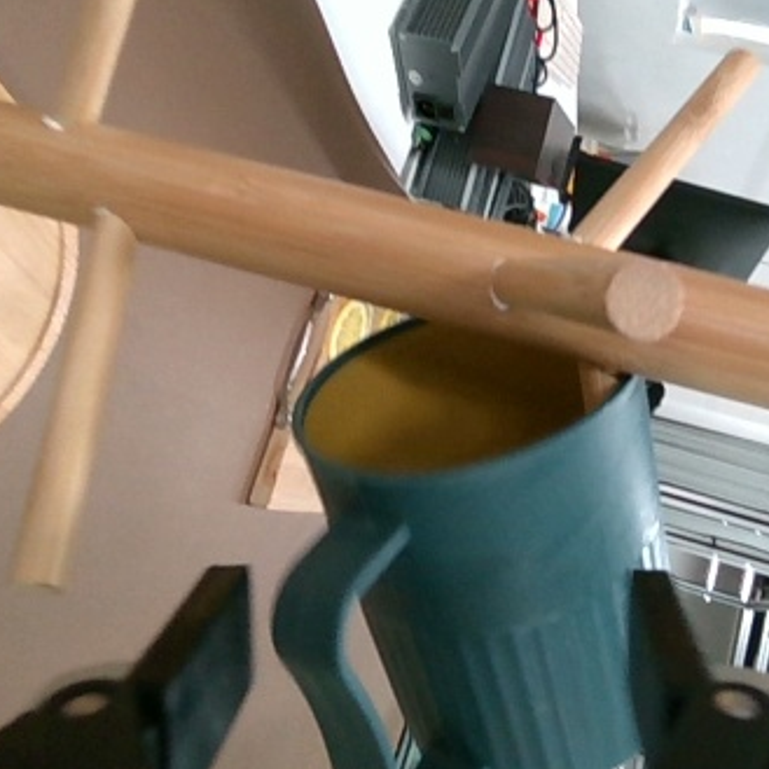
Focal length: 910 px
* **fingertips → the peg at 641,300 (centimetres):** 6.8
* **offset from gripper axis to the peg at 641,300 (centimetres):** 3.8 to the right and 5.3 up
